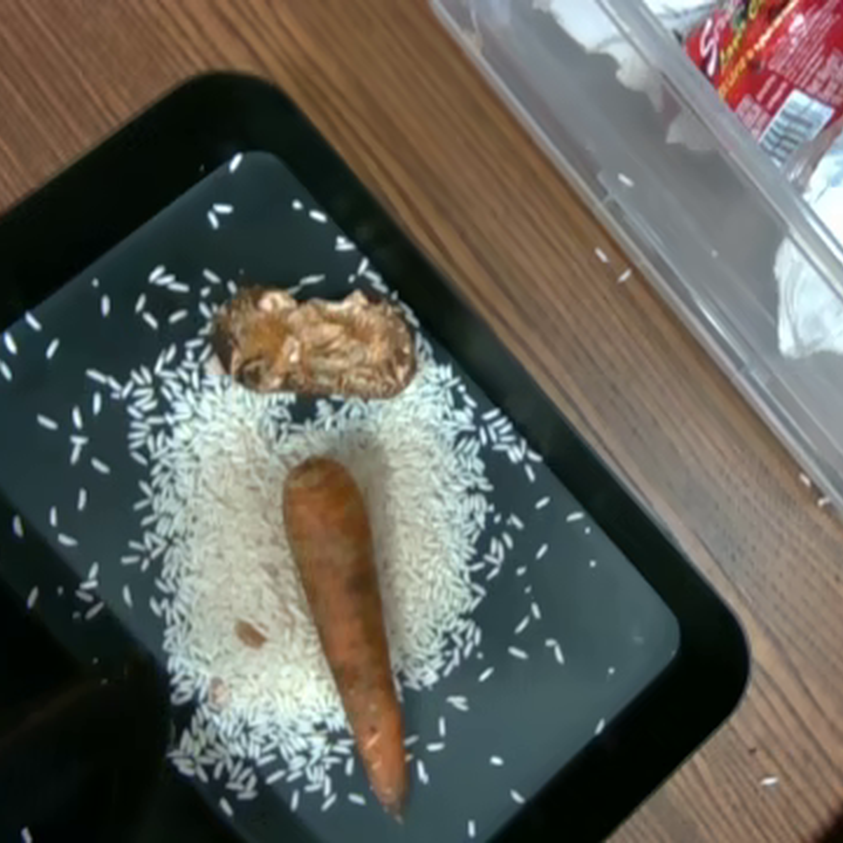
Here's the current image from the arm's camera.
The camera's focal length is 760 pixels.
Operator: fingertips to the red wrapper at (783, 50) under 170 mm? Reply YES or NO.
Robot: NO
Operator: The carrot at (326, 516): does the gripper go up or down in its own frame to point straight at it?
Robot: down
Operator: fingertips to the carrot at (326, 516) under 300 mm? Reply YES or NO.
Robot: YES
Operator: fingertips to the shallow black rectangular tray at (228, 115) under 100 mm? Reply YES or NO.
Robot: NO
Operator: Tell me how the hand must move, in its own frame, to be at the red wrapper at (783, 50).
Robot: right: 93 mm, up: 74 mm, forward: 244 mm
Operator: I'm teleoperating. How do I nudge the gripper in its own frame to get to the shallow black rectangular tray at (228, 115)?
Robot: left: 104 mm, up: 53 mm, forward: 207 mm
